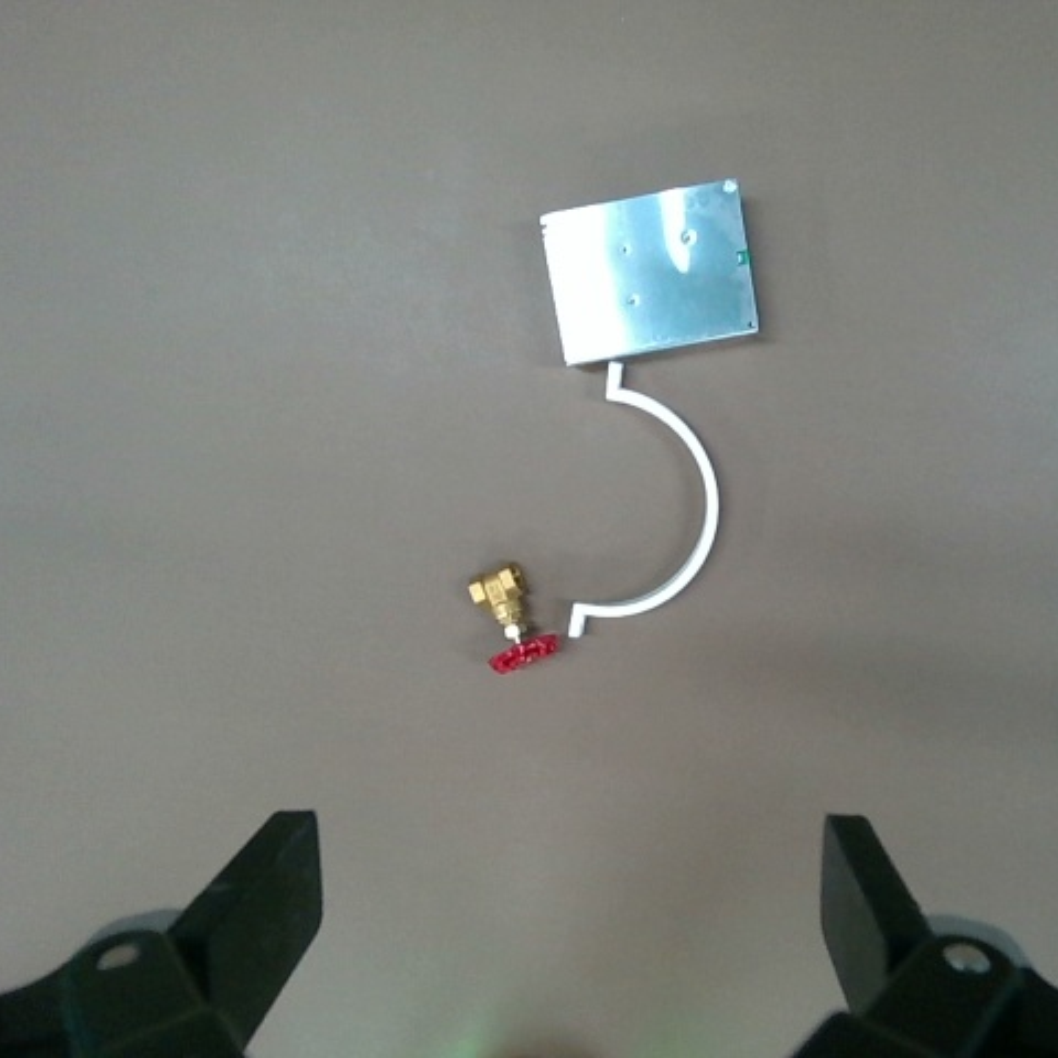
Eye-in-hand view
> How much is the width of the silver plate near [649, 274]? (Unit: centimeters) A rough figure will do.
13 centimeters.
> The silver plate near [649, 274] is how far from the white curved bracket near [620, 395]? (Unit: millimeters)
83 millimeters.
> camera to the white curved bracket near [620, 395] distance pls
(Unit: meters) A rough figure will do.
0.59 meters.
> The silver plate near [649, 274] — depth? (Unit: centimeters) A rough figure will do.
56 centimeters.
